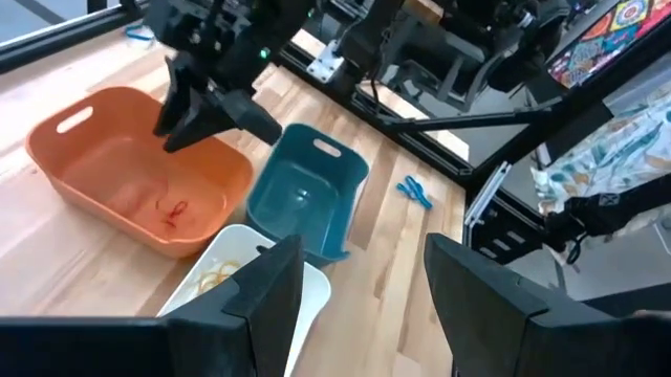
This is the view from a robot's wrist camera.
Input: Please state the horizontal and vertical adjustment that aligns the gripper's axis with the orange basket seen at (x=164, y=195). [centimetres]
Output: To center the orange basket seen at (x=164, y=195) on the tool axis, the gripper moves 23.6 centimetres left and 9.9 centimetres down.
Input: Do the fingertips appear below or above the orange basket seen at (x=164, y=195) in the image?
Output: The fingertips appear below the orange basket seen at (x=164, y=195) in the image.
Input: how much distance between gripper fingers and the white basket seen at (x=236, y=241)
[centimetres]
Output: About 31.2 centimetres.
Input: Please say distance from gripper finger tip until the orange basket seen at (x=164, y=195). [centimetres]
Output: Around 40.3 centimetres to the orange basket seen at (x=164, y=195).
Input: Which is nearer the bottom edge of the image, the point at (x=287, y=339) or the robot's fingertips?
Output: The point at (x=287, y=339) is nearer the bottom of the image than the robot's fingertips.
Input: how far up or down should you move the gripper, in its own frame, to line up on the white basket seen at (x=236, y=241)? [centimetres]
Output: The gripper's vertical error to the white basket seen at (x=236, y=241), expressed in its own frame, is 13.2 centimetres down.
